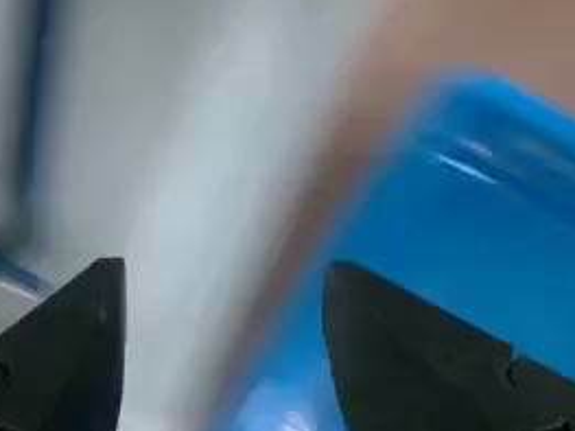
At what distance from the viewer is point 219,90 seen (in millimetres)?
194

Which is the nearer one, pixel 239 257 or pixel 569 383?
pixel 569 383

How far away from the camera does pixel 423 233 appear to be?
0.20m

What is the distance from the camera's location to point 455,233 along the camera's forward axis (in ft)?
0.66

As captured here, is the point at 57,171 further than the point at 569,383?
Yes

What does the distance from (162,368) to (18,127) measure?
0.08 metres

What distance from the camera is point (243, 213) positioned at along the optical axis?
0.20 metres

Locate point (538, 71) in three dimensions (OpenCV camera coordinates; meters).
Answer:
(0.064, -0.038, 0.195)

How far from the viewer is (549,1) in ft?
0.63

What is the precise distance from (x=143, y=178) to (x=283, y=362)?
6.6 centimetres

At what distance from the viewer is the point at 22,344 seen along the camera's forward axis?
2.88 inches

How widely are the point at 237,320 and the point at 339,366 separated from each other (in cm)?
10.9

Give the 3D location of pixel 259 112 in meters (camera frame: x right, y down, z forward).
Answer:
(-0.008, -0.028, 0.195)

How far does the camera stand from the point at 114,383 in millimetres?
91

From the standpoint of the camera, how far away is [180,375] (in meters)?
0.21

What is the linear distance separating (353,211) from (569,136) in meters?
0.07

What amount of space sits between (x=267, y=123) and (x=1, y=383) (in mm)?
139

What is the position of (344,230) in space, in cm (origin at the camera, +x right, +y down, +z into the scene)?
(1.5, 0.4, 20.2)

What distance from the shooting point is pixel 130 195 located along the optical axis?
200mm

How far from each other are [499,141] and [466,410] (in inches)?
4.12

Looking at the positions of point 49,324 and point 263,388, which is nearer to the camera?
point 49,324
